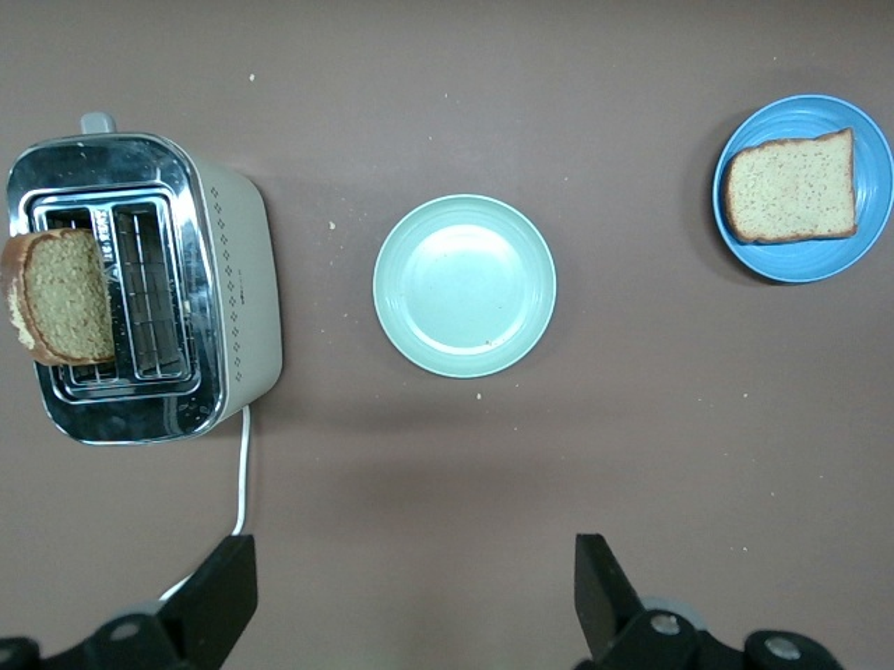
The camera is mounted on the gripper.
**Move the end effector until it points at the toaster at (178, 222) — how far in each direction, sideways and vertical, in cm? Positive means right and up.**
[-20.3, 13.2]

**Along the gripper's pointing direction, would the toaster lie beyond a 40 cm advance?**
No.

